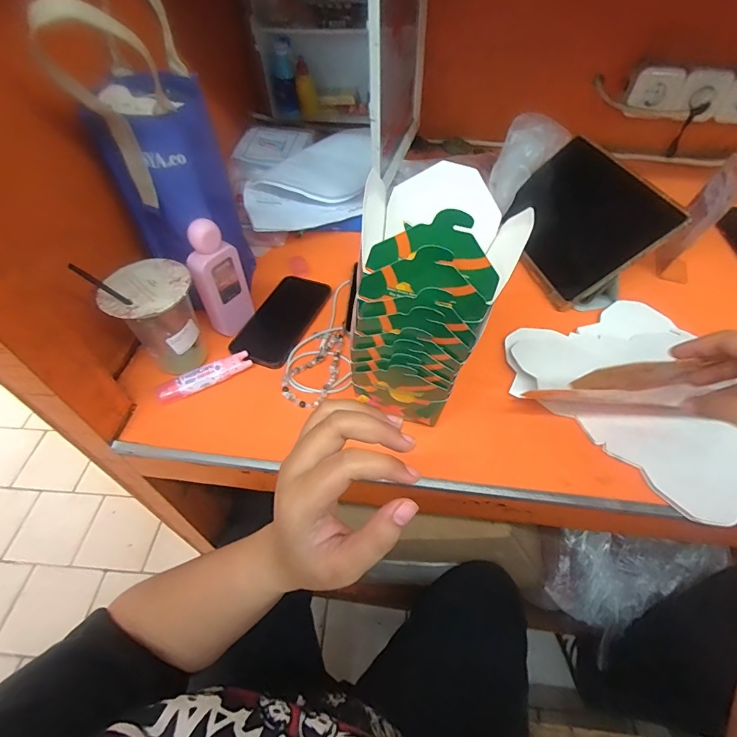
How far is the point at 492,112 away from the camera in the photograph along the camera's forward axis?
35.93 inches

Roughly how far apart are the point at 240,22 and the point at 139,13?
1.221ft

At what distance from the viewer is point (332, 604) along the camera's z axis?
1.075 metres

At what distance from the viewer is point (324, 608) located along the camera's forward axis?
1.069 meters

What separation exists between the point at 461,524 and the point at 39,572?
1282 millimetres

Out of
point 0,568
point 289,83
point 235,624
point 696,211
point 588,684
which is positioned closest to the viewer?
point 235,624

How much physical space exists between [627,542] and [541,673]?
0.481 m

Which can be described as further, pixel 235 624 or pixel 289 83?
pixel 289 83

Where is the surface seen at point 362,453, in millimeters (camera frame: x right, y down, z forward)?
(-3, 45, 221)

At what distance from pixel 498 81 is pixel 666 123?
1.081 feet

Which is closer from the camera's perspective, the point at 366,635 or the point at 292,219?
the point at 292,219

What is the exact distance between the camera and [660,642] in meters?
0.869

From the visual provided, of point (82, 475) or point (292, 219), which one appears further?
point (82, 475)

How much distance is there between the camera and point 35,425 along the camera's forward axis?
1487mm

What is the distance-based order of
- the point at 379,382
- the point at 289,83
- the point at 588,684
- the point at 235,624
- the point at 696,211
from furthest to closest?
the point at 588,684 → the point at 289,83 → the point at 696,211 → the point at 379,382 → the point at 235,624

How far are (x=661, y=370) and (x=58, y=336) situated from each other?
52.5 centimetres

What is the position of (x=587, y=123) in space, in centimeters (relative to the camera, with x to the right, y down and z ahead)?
(43.9, -49.2, 83.7)

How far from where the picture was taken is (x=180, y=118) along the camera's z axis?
40.5cm

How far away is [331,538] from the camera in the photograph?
0.234 m

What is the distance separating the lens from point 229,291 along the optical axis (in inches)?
20.41

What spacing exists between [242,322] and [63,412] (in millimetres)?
224

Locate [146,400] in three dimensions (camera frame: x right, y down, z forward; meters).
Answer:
(-0.266, 0.038, 0.502)

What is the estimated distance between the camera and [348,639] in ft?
3.303
